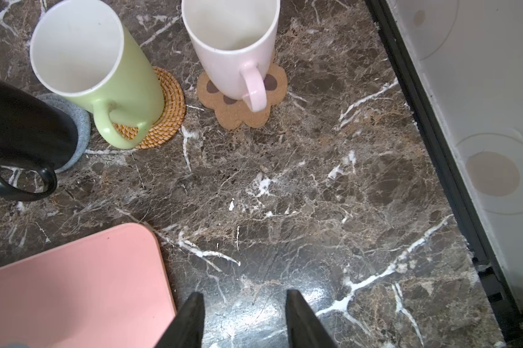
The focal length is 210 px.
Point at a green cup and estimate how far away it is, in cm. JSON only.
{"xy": [89, 62], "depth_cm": 21.8}
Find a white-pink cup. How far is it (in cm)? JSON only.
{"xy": [232, 27], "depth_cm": 22.4}
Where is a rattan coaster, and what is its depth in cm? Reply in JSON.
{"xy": [166, 126], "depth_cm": 27.3}
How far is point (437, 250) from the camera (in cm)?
24.9
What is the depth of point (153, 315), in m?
0.254
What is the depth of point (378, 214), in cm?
25.6
